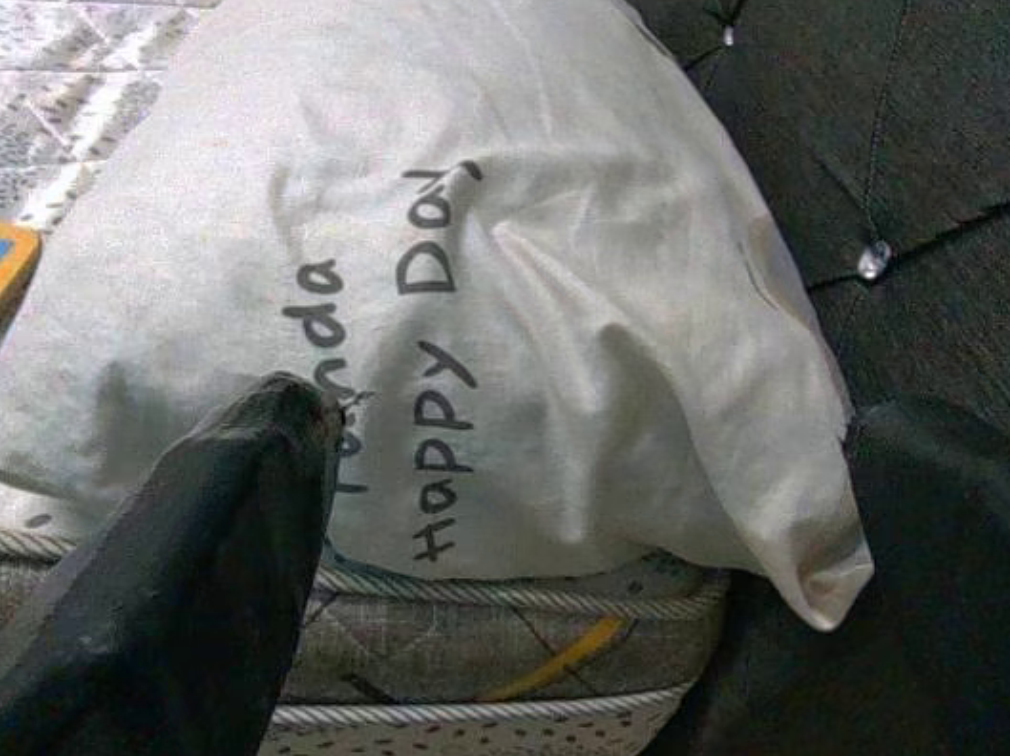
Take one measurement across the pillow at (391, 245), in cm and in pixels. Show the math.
Physical size: about 30.0 cm
Endpoints: (76, 205), (807, 299)
Size in pixels = sqrt((807 - 76)^2 + (299 - 205)^2) = 737 px
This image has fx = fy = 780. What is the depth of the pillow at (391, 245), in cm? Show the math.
Distance = focal length * physical size / size in pixels = 780 * 30.0 / 737 = 31.8 cm
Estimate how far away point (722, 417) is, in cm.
28.7
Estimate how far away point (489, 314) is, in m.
0.276
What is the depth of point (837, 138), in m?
0.401
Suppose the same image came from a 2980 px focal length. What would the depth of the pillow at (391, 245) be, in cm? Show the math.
Distance = focal length * physical size / size in pixels = 2980 * 30.0 / 737 = 121.3 cm
